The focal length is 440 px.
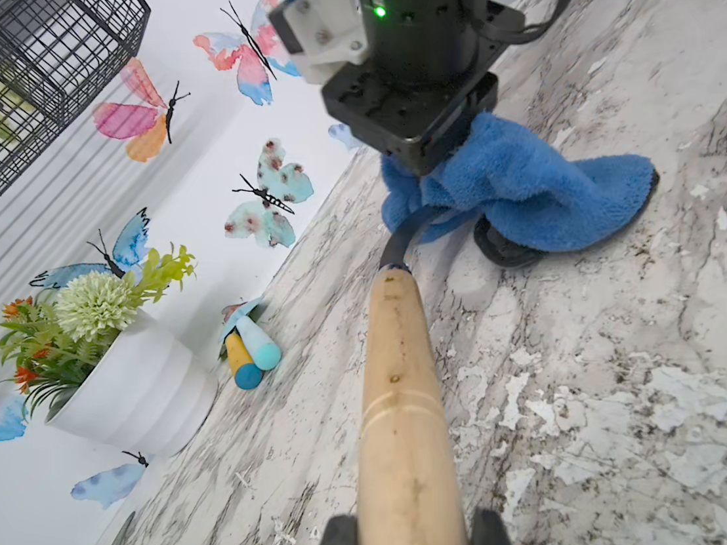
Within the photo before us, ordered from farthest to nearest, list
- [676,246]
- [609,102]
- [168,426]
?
[168,426] > [609,102] > [676,246]

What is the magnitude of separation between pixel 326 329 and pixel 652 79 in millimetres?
290

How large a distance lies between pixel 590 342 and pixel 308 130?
22.04 inches

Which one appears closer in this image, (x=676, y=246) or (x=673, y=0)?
(x=676, y=246)

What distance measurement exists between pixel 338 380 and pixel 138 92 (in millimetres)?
447

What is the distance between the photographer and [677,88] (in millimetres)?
242

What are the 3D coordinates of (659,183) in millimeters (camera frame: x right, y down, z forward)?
(150, -42, 213)

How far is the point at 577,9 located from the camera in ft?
1.302

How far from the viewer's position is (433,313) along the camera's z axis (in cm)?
28.5

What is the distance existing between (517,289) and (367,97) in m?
0.125

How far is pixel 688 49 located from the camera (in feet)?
0.836

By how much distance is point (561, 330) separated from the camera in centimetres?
20.5

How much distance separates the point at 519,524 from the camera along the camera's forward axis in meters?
0.166

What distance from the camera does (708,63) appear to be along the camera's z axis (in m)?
0.235

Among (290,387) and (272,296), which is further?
(272,296)

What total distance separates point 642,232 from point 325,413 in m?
0.221

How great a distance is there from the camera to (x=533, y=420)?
0.188m

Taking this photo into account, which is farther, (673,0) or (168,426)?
(168,426)

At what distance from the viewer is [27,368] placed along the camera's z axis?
0.431 meters

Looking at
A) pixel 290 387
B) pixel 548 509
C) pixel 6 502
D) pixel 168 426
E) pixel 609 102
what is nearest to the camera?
pixel 548 509

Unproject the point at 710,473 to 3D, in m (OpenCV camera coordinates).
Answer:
(0.111, 0.060, 0.131)

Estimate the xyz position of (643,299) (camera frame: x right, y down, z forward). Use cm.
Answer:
(12.2, 1.1, 18.3)

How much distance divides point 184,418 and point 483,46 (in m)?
0.414
